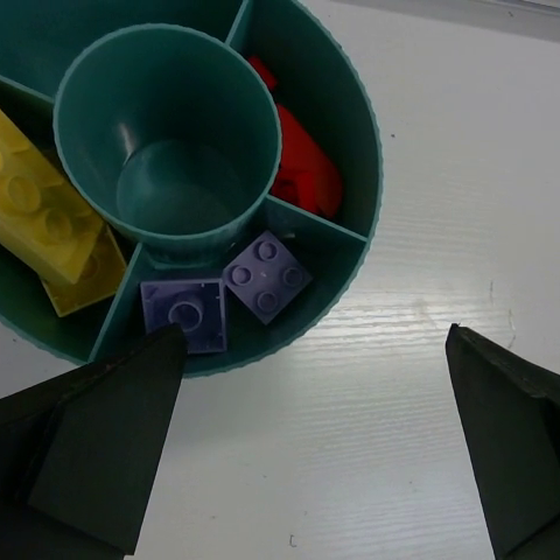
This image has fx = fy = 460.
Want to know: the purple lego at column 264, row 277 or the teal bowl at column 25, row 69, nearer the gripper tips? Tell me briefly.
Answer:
I'd say the purple lego.
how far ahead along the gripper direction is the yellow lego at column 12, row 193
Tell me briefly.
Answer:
Looks like 3.6 centimetres.
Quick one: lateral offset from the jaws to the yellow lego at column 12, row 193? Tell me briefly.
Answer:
9.8 centimetres to the left.
